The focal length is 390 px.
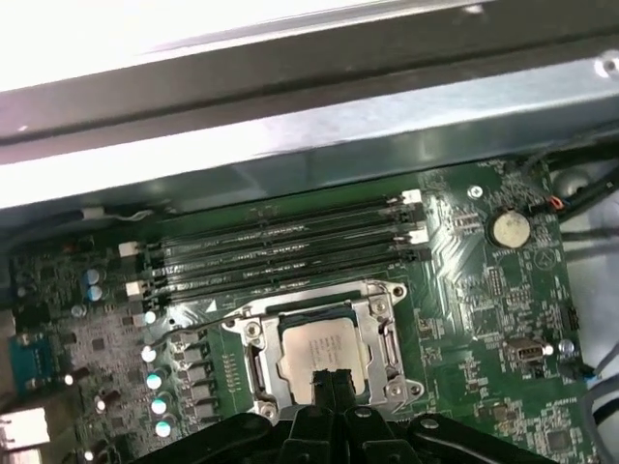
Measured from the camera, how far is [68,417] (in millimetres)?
200

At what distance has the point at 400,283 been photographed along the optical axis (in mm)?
211

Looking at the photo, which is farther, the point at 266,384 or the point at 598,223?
the point at 598,223

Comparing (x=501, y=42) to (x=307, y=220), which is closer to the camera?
(x=501, y=42)

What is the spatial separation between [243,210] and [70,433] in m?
0.15

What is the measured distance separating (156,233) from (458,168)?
6.71 inches

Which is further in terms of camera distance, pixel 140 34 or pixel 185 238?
pixel 140 34

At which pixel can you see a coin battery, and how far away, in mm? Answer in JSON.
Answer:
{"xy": [510, 229], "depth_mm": 206}

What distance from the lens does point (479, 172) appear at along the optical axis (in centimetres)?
21.2

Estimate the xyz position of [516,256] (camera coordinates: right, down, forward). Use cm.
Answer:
(11.7, 1.1, 21.3)

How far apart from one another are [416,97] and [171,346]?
0.638 ft

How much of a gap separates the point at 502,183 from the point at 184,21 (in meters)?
0.21

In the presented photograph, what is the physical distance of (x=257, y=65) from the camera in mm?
61

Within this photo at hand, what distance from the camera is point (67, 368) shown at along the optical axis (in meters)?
0.21

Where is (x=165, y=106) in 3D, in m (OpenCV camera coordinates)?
(-0.023, -0.021, 0.061)

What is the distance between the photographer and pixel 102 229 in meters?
0.21

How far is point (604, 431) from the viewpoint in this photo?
0.23 metres

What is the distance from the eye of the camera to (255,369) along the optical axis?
208mm
